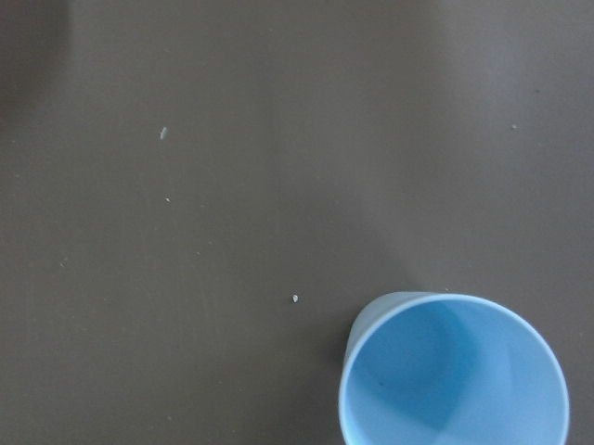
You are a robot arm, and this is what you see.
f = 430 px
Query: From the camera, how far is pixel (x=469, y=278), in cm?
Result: 23.0 centimeters, roughly.
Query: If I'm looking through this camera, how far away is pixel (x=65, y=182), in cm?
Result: Roughly 24.0 centimeters.
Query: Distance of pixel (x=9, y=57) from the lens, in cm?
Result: 24.5 centimeters, roughly.
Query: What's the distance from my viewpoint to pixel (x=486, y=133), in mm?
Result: About 234 millimeters.
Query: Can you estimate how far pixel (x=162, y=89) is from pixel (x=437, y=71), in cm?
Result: Best guess: 15.2 centimeters.
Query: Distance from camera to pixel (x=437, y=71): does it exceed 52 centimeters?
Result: No.
